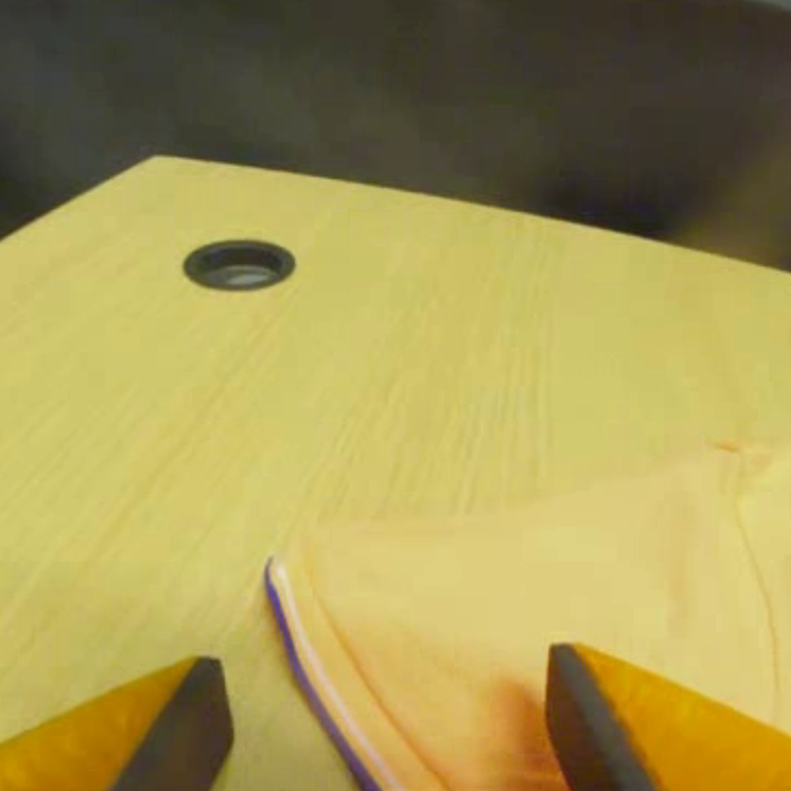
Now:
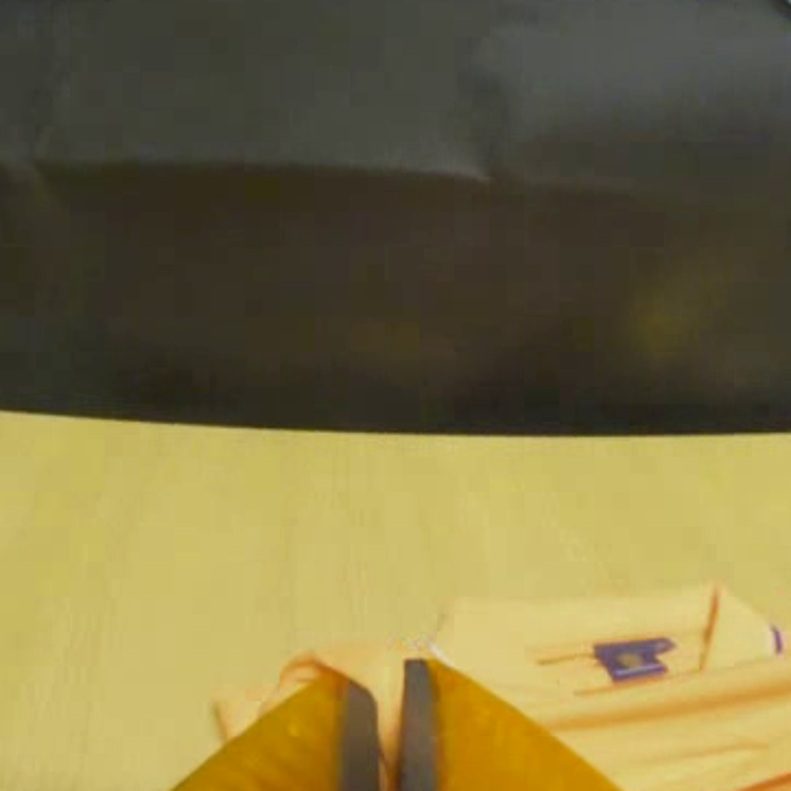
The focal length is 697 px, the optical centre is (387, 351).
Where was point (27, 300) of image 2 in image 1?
[422, 91]
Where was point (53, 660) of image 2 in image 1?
[482, 401]
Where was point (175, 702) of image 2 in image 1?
[634, 458]
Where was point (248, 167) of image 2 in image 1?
out of view
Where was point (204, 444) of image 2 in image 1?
[611, 246]
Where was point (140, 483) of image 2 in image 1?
[554, 265]
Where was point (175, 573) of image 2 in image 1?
[611, 341]
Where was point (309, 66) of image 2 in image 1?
out of view
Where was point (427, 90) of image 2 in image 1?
out of view
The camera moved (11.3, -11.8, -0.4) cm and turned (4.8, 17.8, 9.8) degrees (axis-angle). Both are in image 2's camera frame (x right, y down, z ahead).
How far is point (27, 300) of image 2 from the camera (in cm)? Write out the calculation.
Same point in image 1: (422, 91)
Lens distortion: too large to triangulate
Depth by eye ≈ 46.8 cm
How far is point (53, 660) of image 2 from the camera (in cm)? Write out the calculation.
Same point in image 1: (482, 401)
Lens distortion: too large to triangulate
Depth by eye ≈ 26.7 cm
